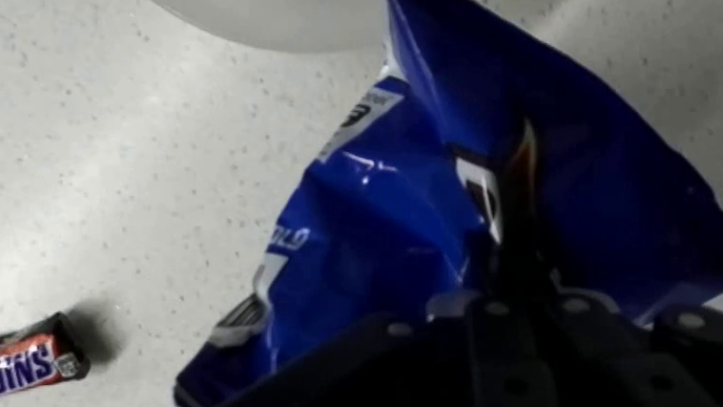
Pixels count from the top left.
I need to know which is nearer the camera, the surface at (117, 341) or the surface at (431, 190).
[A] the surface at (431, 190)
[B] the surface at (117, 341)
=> [A] the surface at (431, 190)
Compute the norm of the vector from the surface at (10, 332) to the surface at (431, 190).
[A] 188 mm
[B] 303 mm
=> [B] 303 mm
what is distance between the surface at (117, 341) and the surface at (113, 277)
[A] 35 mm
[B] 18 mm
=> [A] 35 mm
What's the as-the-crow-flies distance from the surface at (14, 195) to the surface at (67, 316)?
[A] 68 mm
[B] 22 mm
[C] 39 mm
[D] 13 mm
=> [A] 68 mm
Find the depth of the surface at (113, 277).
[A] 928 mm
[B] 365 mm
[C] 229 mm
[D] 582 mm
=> [B] 365 mm
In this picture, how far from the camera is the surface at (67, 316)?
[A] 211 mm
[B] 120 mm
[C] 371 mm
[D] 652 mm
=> [C] 371 mm
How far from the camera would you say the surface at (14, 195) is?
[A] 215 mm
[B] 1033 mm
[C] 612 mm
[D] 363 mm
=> [D] 363 mm
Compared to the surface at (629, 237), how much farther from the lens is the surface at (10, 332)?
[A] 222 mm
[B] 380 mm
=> [A] 222 mm
